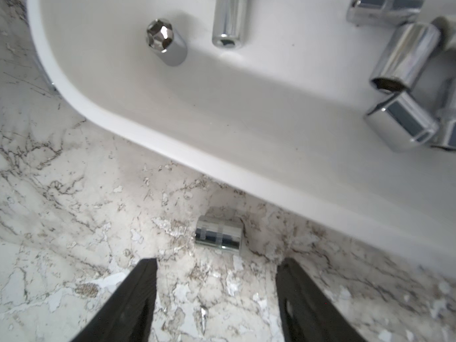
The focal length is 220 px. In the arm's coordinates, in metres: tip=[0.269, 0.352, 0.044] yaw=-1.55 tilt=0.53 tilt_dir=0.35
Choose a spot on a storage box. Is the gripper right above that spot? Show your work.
Storage box: at (132, 137)
Where the gripper would land: (219, 252)
Error right in the picture ≈ -0.019 m
Error up in the picture ≈ 0.052 m
Picture right, in the arm's axes = (cos(yaw), sin(yaw)) = (cos(-1.55), sin(-1.55)) = (0.021, -1.000)
Picture up, in the arm's axes = (-sin(yaw), cos(yaw)) = (1.000, 0.021)
Move = error right · picture right + error up · picture up = -0.019 · (0.021, -1.000) + 0.052 · (1.000, 0.021) = (0.052, 0.020) m
Goal = tip + move = (0.269, 0.352) + (0.052, 0.020) = (0.321, 0.372) m
Distance to move = √(0.052² + 0.020²) = 0.056 m
Lined up (within 0.02 m)? 0.056 ≥ 0.02, so no
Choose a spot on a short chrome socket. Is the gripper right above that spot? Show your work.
Short chrome socket: at (217, 234)
Where the gripper would land: (219, 252)
Error right in the picture ≈ -0.001 m
Error up in the picture ≈ 0.009 m
Picture right, in the arm's axes = (cos(yaw), sin(yaw)) = (cos(-1.55), sin(-1.55)) = (0.021, -1.000)
Picture up, in the arm's axes = (-sin(yaw), cos(yaw)) = (1.000, 0.021)
Move = error right · picture right + error up · picture up = -0.001 · (0.021, -1.000) + 0.009 · (1.000, 0.021) = (0.009, 0.001) m
Goal = tip + move = (0.269, 0.352) + (0.009, 0.001) = (0.278, 0.353) m
Distance to move = √(0.009² + 0.001²) = 0.009 m
Lined up (within 0.02 m)? 0.009 < 0.02, so yes
